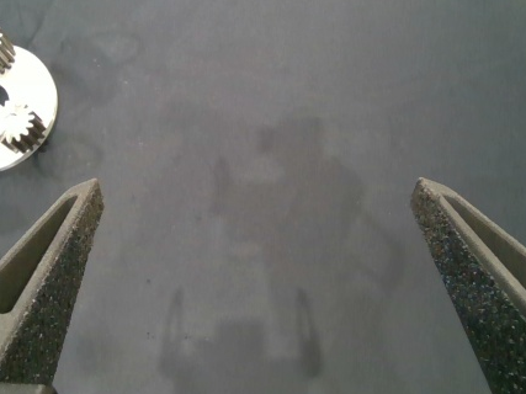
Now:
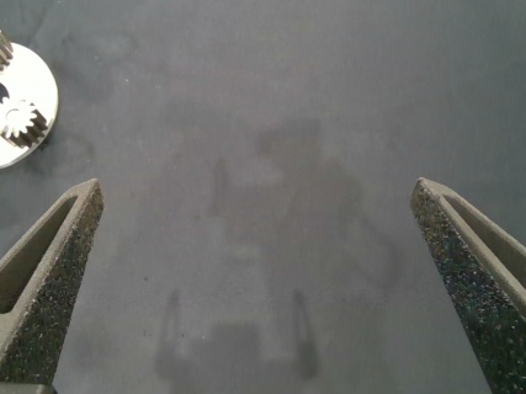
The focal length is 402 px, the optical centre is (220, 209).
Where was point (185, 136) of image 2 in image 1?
[185, 137]
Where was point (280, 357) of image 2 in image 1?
[283, 357]
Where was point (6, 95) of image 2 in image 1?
[6, 98]
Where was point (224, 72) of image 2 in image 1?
[224, 71]
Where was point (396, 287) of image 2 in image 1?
[399, 285]
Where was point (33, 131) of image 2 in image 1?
[33, 132]
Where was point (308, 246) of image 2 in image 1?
[310, 246]
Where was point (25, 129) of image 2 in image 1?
[25, 131]
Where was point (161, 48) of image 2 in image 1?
[160, 49]
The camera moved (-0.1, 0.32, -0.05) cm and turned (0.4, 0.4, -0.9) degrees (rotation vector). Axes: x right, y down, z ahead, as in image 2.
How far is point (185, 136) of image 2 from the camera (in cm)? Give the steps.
Same point in image 1: (185, 137)
Lens distortion: small
Without the rotation = (185, 137) rotated by (-0.4, -0.4, 0.9) degrees = (183, 139)
Disparity in y = 139 − 136 = 3 px, too small to triangulate
Depth ≈ 38.1 cm
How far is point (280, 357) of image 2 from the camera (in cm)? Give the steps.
Same point in image 1: (283, 357)
Lens distortion: small
Without the rotation = (283, 357) rotated by (-0.4, -0.4, 0.9) degrees = (278, 361)
Disparity in y = 361 − 357 = 4 px, too small to triangulate
Depth ≈ 33.3 cm
